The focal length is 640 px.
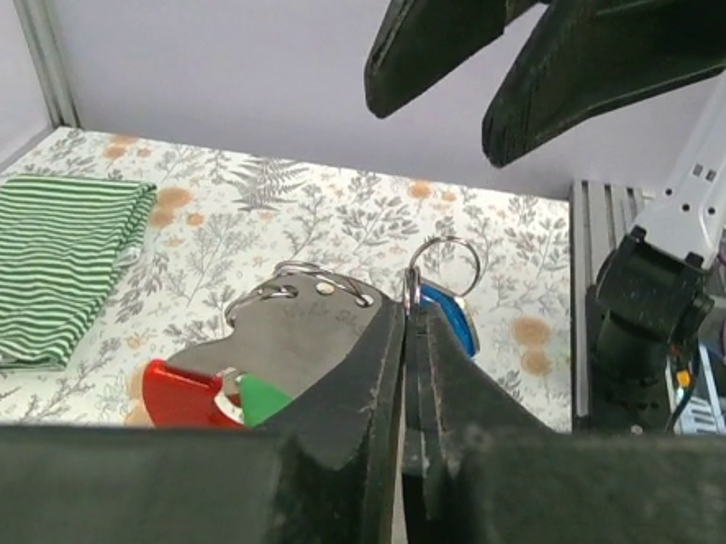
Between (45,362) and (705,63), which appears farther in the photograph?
(45,362)

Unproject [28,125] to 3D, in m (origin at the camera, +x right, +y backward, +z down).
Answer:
(-0.459, -0.904, -0.203)

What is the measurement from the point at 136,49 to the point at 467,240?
1.688ft

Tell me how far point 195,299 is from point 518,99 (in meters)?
0.575

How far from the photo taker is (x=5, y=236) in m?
0.708

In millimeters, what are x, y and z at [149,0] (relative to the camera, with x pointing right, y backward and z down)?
(-269, -811, -344)

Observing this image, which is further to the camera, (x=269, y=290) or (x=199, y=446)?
(x=269, y=290)

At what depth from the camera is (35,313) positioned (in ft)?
2.042

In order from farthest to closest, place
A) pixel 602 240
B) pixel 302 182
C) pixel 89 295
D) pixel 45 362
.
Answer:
pixel 302 182, pixel 602 240, pixel 89 295, pixel 45 362

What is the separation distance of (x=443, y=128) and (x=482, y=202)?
11.8cm

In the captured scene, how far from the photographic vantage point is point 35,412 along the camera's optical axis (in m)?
0.557

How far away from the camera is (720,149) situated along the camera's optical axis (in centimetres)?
44.4

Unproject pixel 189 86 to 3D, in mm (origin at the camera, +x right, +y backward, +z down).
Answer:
(-236, -878, -255)

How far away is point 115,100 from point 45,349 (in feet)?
1.519

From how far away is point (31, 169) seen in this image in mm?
833

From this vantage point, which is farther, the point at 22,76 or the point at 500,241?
the point at 22,76

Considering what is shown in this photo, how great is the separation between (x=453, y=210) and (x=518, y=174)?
0.446ft

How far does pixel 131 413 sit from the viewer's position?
0.554 m

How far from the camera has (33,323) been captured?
2.006ft

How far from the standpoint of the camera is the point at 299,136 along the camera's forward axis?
88.7cm

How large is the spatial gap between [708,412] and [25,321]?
627 millimetres

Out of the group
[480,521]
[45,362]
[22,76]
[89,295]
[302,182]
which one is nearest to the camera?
[480,521]

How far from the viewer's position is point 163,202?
0.779m
